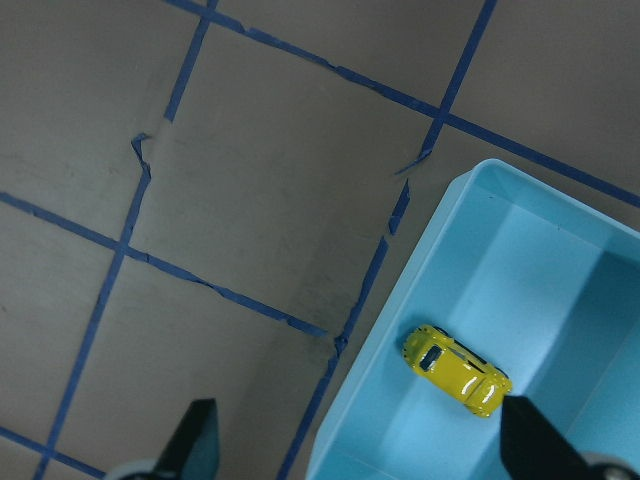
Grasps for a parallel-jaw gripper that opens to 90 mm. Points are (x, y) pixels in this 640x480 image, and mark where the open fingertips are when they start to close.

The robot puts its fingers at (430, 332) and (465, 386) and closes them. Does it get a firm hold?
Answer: No

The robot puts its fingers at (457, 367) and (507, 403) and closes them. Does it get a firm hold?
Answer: No

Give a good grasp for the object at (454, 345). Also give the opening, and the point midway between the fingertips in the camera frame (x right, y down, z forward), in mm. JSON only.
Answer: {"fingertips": [[434, 389], [474, 339]], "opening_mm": 63, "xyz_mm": [123, 123, 444]}

